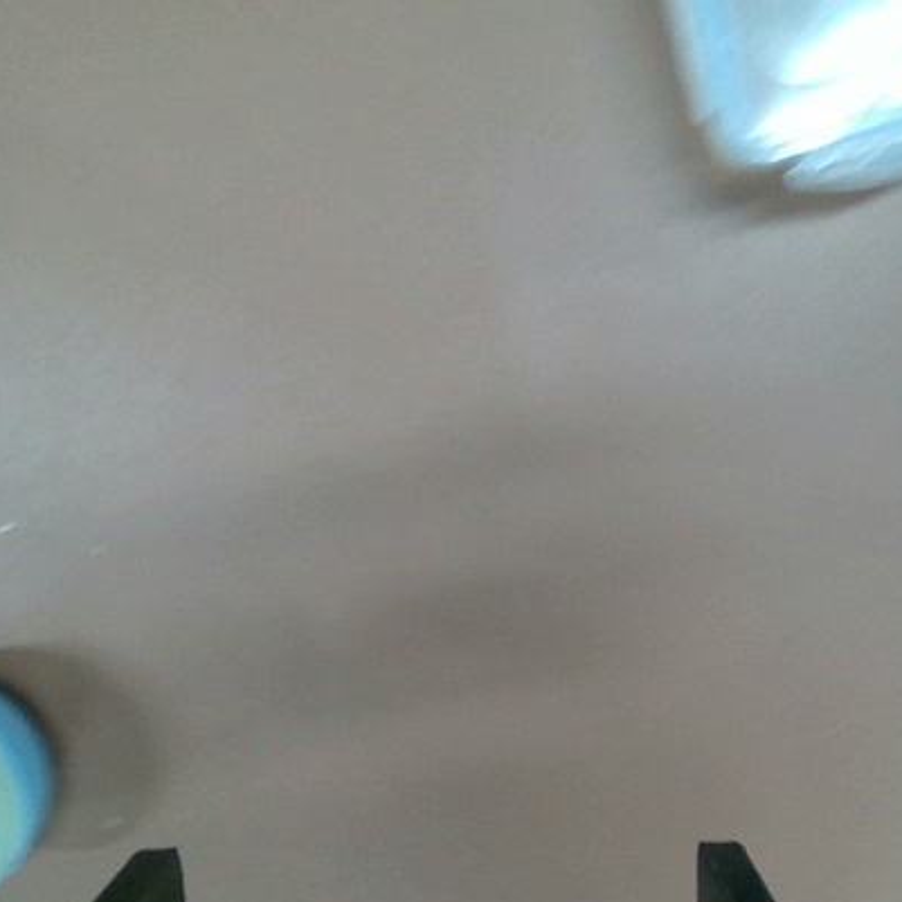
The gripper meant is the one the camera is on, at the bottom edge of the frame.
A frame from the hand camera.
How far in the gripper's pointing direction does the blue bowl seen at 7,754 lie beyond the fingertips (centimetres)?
31.5 centimetres.
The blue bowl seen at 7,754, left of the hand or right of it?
Left.
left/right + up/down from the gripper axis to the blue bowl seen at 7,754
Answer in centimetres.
Left: 26.3 centimetres; down: 9.6 centimetres.
